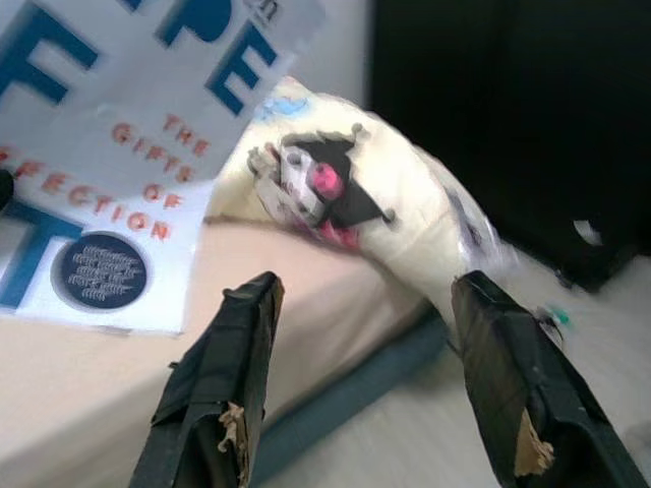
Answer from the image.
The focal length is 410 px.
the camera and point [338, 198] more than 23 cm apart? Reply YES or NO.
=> YES
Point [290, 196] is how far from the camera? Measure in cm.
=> The camera is 56.5 cm from point [290, 196].
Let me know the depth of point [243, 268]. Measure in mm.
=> That's 575 mm.
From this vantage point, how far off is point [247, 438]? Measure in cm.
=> About 7.2 cm from the camera.
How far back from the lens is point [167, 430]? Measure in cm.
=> Maybe 6.2 cm.
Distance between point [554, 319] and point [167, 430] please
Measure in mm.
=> Looks like 1135 mm.
